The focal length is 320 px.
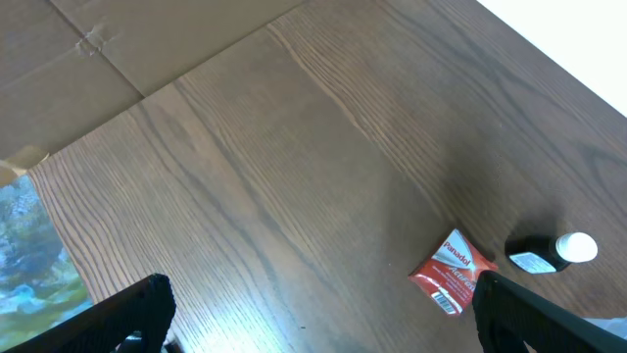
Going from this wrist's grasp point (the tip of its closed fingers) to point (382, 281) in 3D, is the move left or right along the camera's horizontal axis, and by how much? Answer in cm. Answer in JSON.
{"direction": "right", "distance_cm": 9.1}

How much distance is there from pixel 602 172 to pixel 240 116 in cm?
56.4

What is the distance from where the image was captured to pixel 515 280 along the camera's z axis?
42.6cm

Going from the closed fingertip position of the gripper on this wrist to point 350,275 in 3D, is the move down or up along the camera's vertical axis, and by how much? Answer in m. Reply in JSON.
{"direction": "down", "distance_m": 0.099}

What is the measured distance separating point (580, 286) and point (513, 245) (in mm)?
103

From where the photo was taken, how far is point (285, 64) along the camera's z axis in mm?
550

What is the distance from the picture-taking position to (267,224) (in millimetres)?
457

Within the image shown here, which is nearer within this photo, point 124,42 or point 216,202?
point 216,202

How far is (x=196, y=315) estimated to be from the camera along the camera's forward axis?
1.370ft

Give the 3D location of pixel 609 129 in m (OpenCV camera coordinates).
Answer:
(0.466, -0.075, 0.499)

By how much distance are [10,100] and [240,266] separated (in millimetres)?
431

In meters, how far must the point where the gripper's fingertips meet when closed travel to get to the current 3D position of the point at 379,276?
0.36

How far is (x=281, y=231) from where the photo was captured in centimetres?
45.3

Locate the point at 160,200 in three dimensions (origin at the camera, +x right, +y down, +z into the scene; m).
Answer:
(-0.232, 0.035, 0.472)

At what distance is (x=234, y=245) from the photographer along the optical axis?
1.468ft

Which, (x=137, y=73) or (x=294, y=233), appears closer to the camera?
(x=294, y=233)

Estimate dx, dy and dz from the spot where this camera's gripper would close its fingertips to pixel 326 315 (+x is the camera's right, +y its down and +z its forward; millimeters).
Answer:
(15, 147, 320)

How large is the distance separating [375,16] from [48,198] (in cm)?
62.1

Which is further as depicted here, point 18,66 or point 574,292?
point 18,66

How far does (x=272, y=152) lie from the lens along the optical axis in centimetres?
49.4

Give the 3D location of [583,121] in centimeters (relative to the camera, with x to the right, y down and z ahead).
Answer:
(42.9, -9.0, 50.5)

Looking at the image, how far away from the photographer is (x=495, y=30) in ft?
1.87

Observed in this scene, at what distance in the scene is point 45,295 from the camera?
44.1 cm

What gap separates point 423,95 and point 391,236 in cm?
24.3
